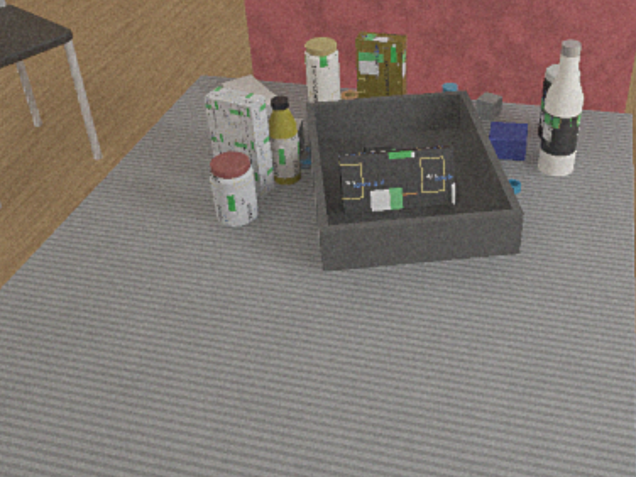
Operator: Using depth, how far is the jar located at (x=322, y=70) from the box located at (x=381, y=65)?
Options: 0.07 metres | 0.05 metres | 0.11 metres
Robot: 0.11 metres
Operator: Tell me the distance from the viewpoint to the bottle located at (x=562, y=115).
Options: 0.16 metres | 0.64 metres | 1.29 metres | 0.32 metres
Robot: 1.29 metres
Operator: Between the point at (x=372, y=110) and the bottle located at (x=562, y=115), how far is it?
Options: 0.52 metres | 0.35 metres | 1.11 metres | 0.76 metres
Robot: 0.35 metres
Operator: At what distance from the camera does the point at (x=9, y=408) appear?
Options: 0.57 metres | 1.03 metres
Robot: 1.03 metres
